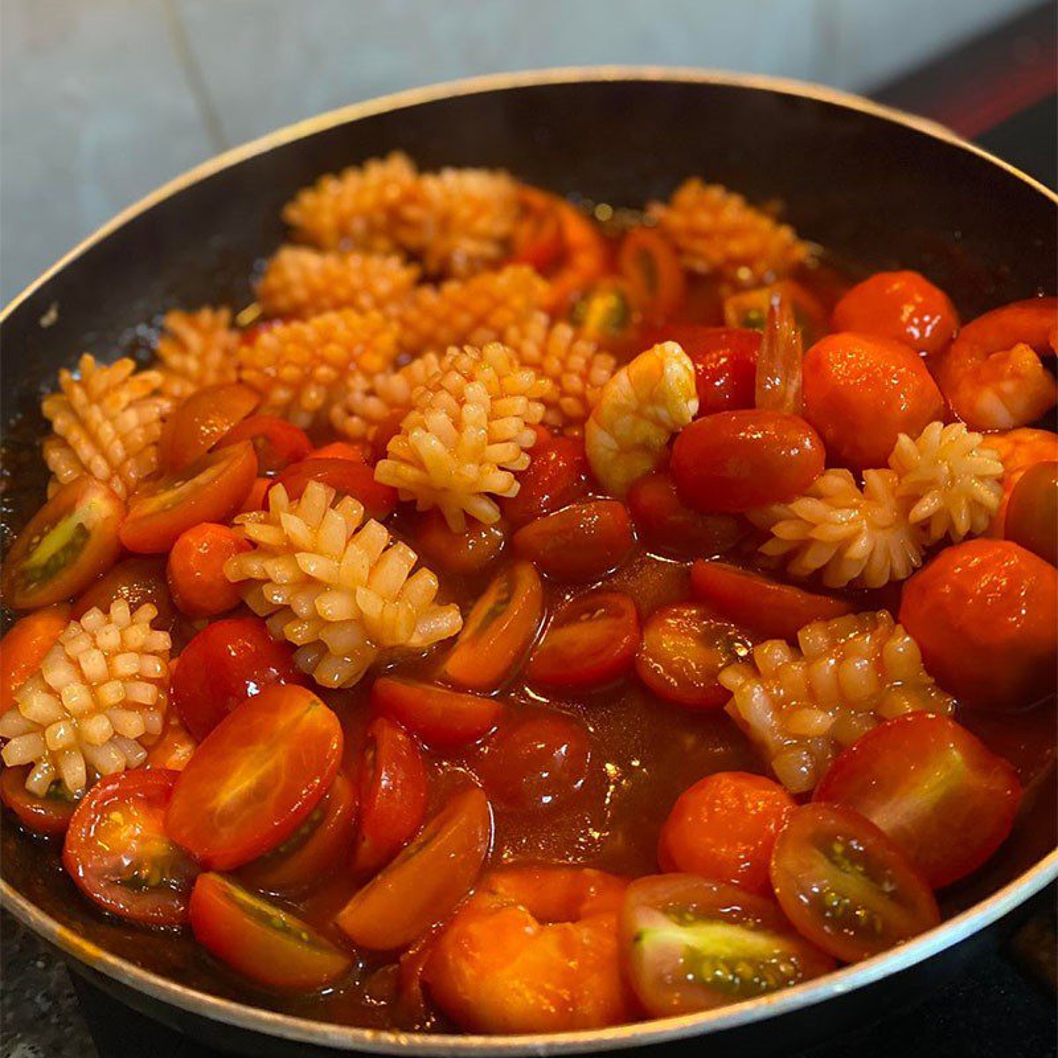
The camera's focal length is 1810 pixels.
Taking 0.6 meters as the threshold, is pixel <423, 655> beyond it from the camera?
Nope
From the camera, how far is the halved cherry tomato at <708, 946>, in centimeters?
It's roughly 30.3 centimeters from the lens.
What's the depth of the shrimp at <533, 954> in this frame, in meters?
The depth is 0.311 meters.
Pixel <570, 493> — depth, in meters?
Pixel <570, 493> sits about 0.379 meters away.
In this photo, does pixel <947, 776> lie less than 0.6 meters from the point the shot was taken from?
Yep
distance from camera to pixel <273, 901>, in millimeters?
I'd say 337 millimeters.
